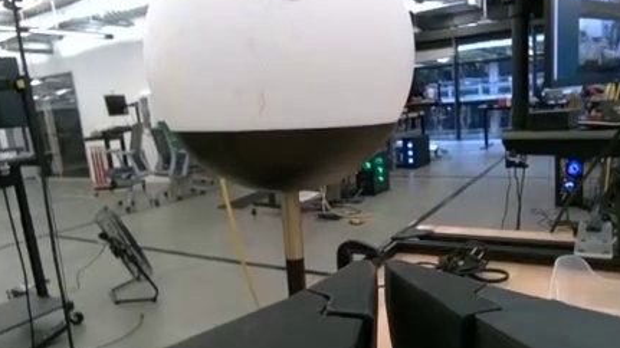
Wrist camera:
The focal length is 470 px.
1. The spot at pixel (72, 164) is how far from the camera? Roughly is fine. Tell me briefly.
5.3 m from the camera.
2. What depth does the camera see the spot at pixel (310, 227) at? Roughly is fine. Tell me briefly.
Looks like 3.9 m.
3. Under 8 m from the camera, the spot at pixel (334, 210)? Write 1 for yes and 0 for no.
1
4. Is the spot at pixel (190, 49) at less than 0.15 m from the camera? Write 1 for yes and 0 for no.
0
5. Determine whether the spot at pixel (118, 78) is positioned at a distance of less than 10 m from the camera. Write 1 for yes and 0 for no.
1
